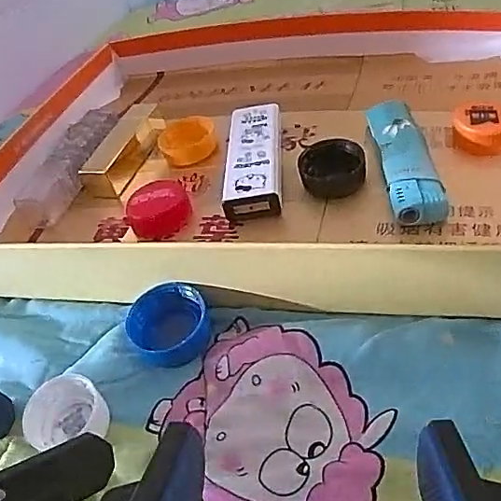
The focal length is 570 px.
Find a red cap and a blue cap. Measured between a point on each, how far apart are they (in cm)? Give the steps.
Red cap: at (158, 210), depth ≈ 24.6 cm
Blue cap: at (168, 324), depth ≈ 20.6 cm
Difference across the image ≈ 5.0 cm
Depth difference = 24.6 - 20.6 = 4.0 cm
Distance = √(difference across the image² + depth difference²) = √(5.0² + 4.0²) = 6.4 cm
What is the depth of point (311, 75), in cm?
34.8
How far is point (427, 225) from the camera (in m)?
0.231
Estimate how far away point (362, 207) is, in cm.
24.4
